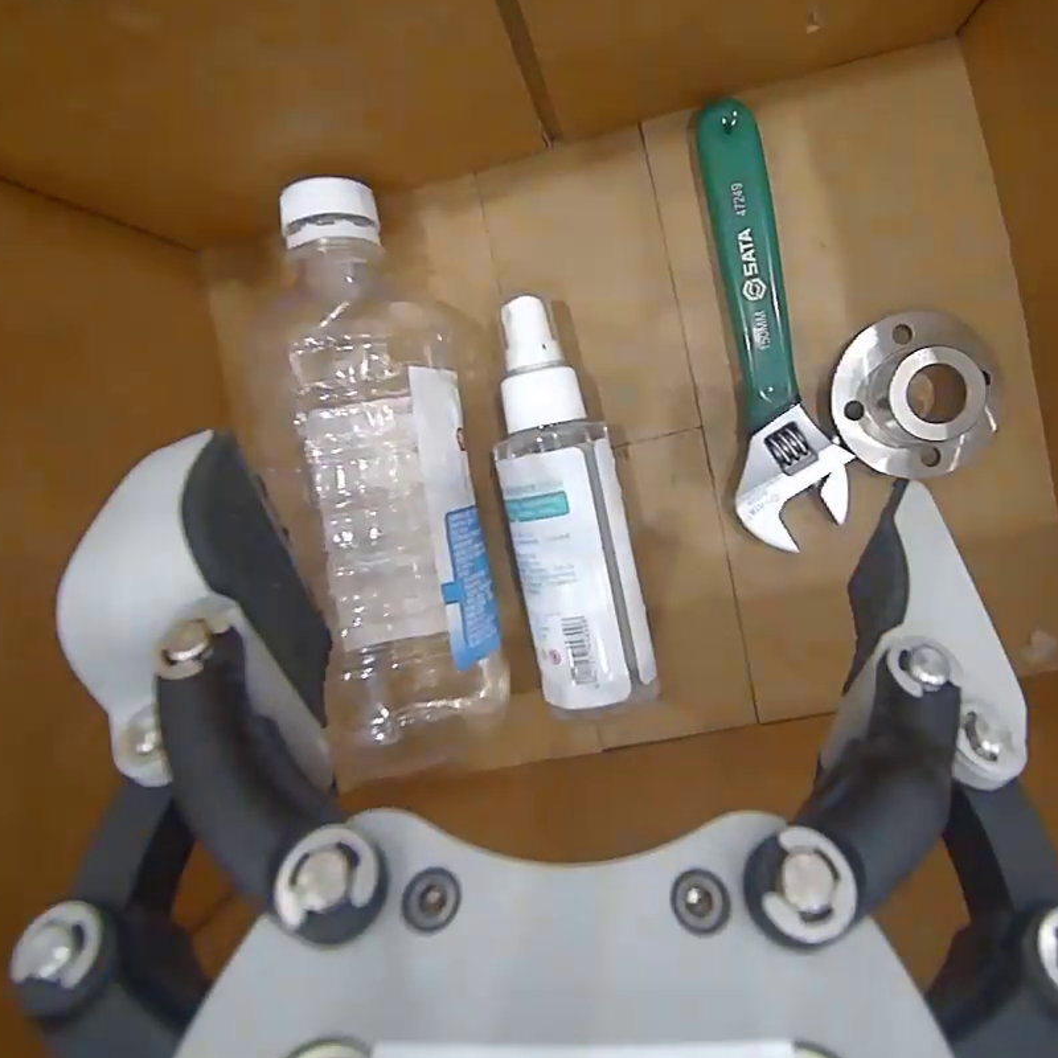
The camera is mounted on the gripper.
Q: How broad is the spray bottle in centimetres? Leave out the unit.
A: 3.7
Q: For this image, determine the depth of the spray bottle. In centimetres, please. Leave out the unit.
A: 19.6
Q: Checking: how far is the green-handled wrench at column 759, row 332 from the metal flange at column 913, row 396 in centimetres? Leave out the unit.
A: 5.9
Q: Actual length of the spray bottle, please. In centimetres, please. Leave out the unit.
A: 13.5
